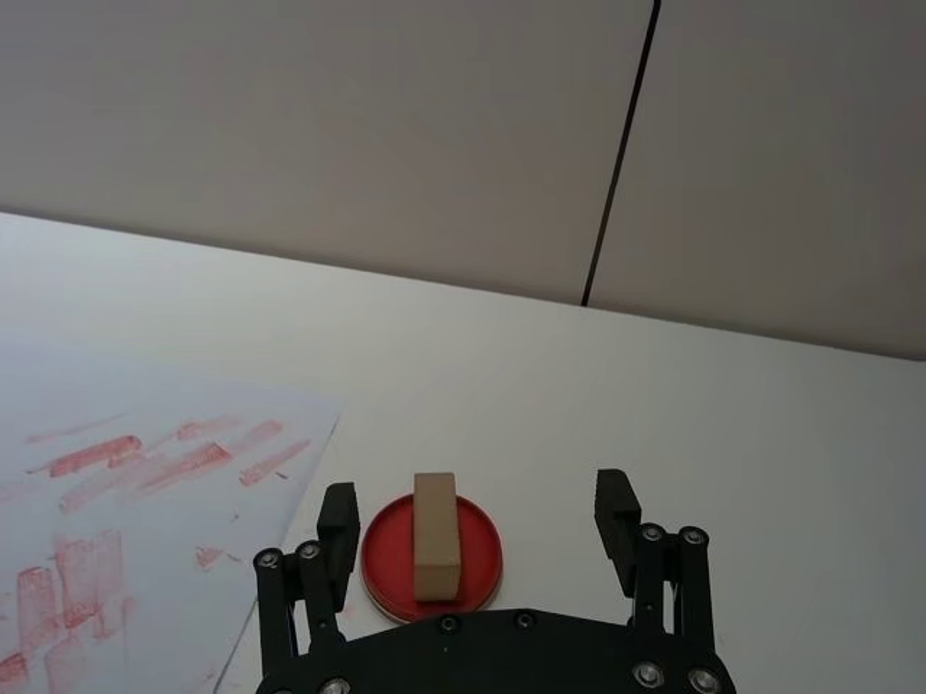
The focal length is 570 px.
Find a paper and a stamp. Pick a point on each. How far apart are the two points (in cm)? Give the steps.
Paper: pixel (130, 490), depth ≈ 28.4 cm
Stamp: pixel (437, 535), depth ≈ 23.6 cm
Difference across the image ≈ 15.6 cm
Depth difference = 28.4 − 23.6 = 4.8 cm
Total distance = √(difference across the image² + depth difference²) = √(15.6² + 4.8²) = 16.3 cm
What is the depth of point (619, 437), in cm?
33.8
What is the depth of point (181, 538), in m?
0.267
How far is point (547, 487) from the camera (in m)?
0.307
